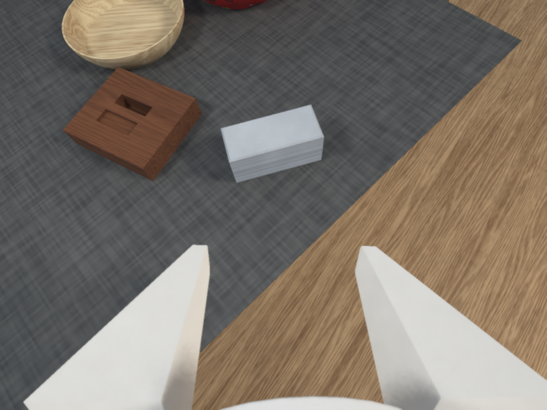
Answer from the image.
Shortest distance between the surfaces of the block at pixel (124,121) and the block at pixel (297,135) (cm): 4
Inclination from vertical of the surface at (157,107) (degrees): 90
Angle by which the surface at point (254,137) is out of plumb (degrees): 90
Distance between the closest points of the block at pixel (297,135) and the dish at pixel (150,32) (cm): 12
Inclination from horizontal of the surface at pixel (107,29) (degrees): 0
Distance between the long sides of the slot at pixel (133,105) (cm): 1
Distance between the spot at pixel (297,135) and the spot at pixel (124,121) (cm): 15
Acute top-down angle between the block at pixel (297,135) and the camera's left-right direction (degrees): 15
